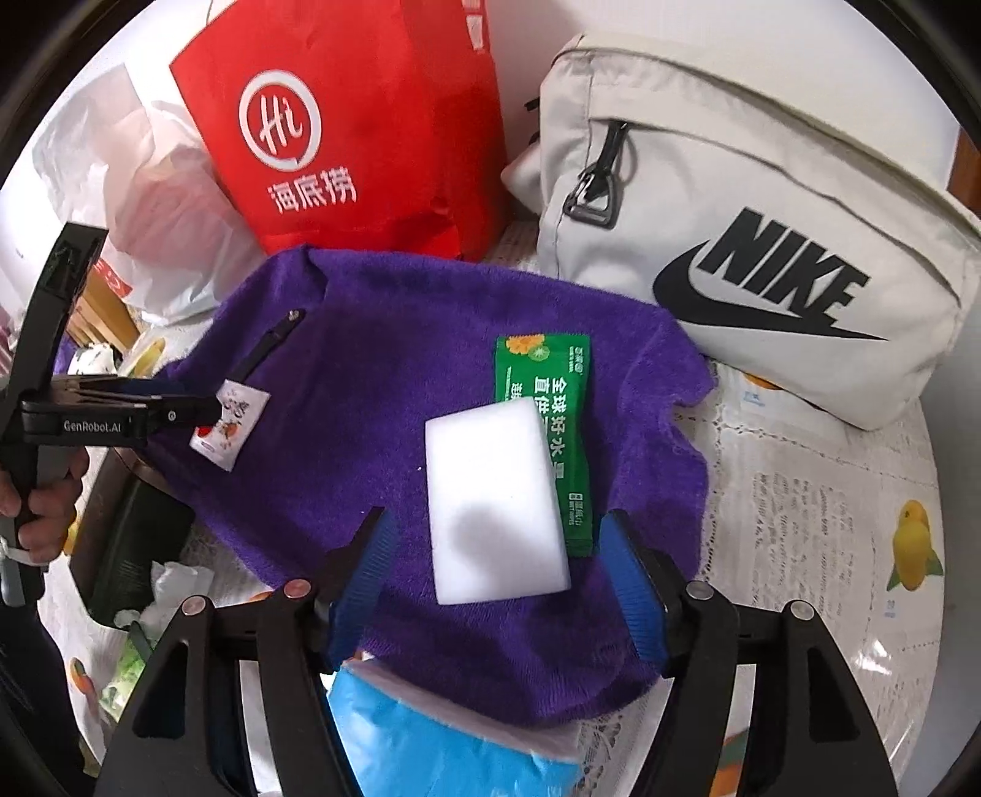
Ignoring the half of the frame that the part of the beige Nike bag at (706,186) is in, which half remains to look at, right or left? left
Suppose a half-photo thumbnail must include the part of the beige Nike bag at (706,186). Which half, left or right, should it show? right
